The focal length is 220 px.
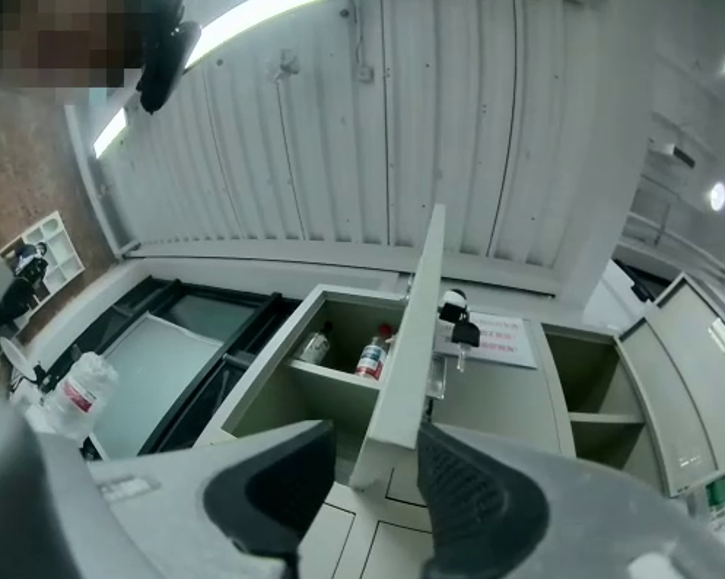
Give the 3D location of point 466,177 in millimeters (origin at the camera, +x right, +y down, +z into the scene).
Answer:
(648, -728, 1257)

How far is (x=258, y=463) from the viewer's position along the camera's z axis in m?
0.053

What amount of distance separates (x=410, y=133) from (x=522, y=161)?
70.9cm

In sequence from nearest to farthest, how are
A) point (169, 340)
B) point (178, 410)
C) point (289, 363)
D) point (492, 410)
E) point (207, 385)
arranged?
point (492, 410), point (289, 363), point (178, 410), point (207, 385), point (169, 340)

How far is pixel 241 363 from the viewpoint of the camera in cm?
131.0

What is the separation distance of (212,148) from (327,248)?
1.476 meters

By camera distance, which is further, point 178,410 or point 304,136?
point 304,136

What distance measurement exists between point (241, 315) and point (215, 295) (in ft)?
1.989

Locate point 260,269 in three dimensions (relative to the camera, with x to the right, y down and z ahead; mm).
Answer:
(-904, -190, 1874)

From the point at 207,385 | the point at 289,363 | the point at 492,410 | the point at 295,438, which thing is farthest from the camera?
the point at 207,385

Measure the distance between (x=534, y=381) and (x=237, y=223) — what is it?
252.0 cm

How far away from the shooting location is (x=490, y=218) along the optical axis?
1335mm

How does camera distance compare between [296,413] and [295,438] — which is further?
[296,413]

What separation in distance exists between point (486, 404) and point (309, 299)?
49.5cm

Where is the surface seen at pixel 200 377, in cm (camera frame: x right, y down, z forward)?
(-107.2, 55.0, 120.1)

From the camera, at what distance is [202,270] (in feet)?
7.258

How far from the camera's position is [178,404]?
102.7cm

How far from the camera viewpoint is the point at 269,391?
0.431m

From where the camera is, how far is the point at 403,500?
0.212 m

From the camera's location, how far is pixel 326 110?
1272mm

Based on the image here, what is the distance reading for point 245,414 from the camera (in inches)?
14.22

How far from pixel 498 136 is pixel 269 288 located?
2.098 m
